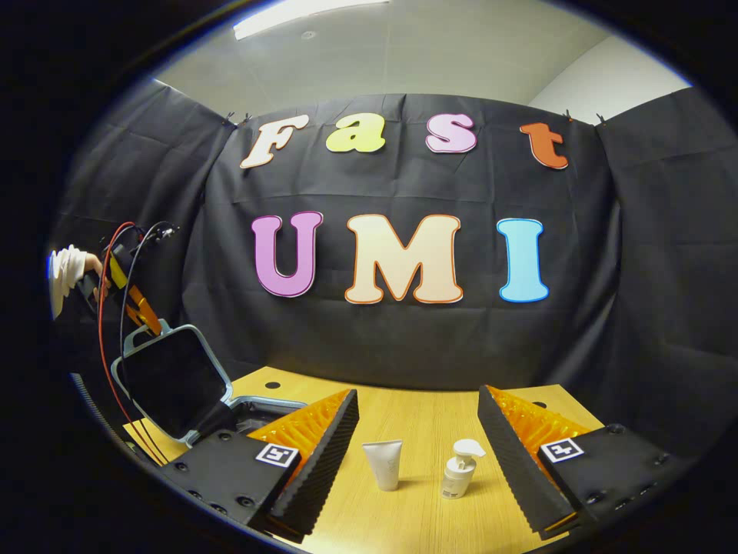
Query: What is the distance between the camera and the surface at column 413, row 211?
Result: Estimated at 758 millimetres.
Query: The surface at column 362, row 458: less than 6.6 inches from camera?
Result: no
